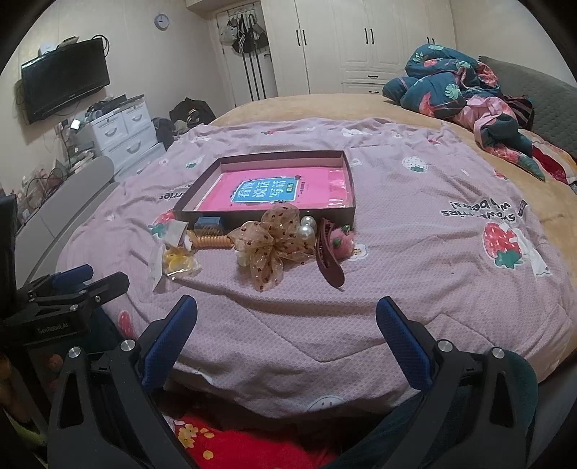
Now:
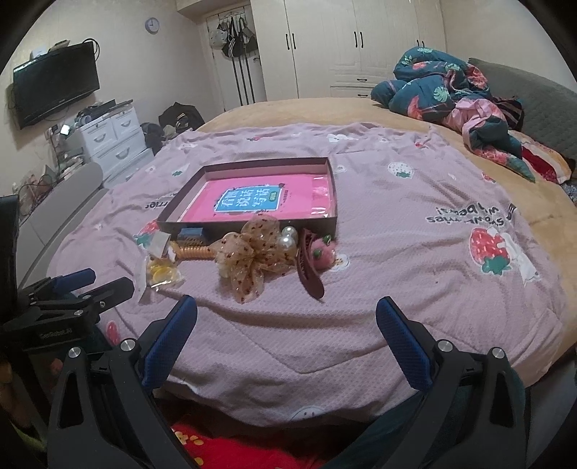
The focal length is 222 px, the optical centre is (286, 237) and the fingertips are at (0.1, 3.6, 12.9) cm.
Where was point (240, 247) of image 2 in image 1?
[261, 235]
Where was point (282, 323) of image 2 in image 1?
[302, 311]
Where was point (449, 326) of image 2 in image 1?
[465, 317]
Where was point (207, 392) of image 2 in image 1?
[222, 382]
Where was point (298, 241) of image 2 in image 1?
[316, 230]
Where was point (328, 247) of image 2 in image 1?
[347, 236]
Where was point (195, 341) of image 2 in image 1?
[212, 330]
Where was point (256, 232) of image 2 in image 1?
[276, 220]
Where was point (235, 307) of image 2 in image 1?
[254, 295]
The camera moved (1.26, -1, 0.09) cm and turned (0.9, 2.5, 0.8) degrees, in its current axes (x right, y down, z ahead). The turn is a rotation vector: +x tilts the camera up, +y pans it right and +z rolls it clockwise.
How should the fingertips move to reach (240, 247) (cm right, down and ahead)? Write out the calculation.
In image 1: (261, 235)
Lens distortion: small
Corrected for the turn = (261, 235) rotated by (-0.9, -2.5, -0.8) degrees = (251, 239)
Shift in x = 251 - 240 = 11 px
Pixels from centre = 251 - 286 = -35 px
Depth = (focal length * move right - pixels from centre * move ahead) / shift = (222 * 1.26 - (-35) * 0.09) / 11 = (279.72 - (-3.15)) / 11 = 282.87 / 11 = 25.7 cm
Right of the camera = (x - centre x) * depth / focal length = (240 - 286) * 25.7 / 222 = -5.3 cm
Down from the camera = (y - centre y) * depth / focal length = (247 - 237) * 25.7 / 222 = 1.2 cm
From the fingertips = (right, down, depth) - fingertips = (-5.3, 1.2, 25.7) - (0.1, 3.6, 12.9) = (-5.4, -2.4, 12.8) cm
Is that point where the fingertips would close? no
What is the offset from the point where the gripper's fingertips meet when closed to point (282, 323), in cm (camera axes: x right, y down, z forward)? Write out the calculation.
In image 1: (302, 311)
Lens distortion: too large to triangulate
Estimated depth ~ 22.7 cm
Right of the camera ~ -0.4 cm
Down from the camera ~ 9.3 cm
From the fingertips = (right, down, depth) - fingertips = (-0.4, 9.3, 22.7) - (0.1, 3.6, 12.9) = (-0.5, 5.7, 9.8) cm
Is that point where the fingertips would close? no
